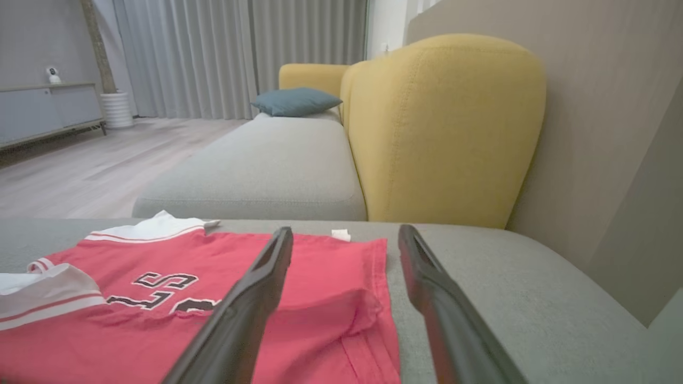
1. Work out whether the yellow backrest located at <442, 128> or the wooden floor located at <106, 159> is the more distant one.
The wooden floor is more distant.
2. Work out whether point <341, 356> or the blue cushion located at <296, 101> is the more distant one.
The blue cushion located at <296, 101> is more distant.
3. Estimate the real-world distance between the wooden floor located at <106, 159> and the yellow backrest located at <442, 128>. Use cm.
Approximately 235.8 cm.
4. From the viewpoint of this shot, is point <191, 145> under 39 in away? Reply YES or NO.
NO
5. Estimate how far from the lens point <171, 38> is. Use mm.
Close to 3074 mm.
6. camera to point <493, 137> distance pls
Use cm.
Its depth is about 48.7 cm.
